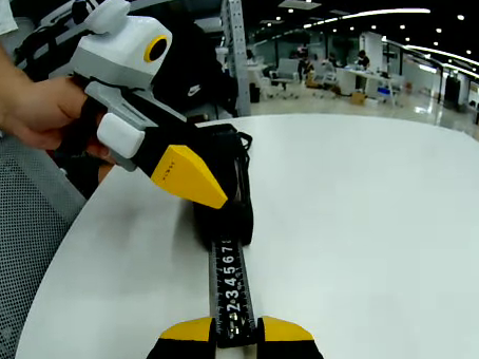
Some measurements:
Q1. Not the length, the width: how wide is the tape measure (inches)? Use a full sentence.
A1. The true width of the tape measure is 0.8 in.

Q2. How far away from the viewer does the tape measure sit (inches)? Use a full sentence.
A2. Measured from the camera, the tape measure is 4.3 in away.

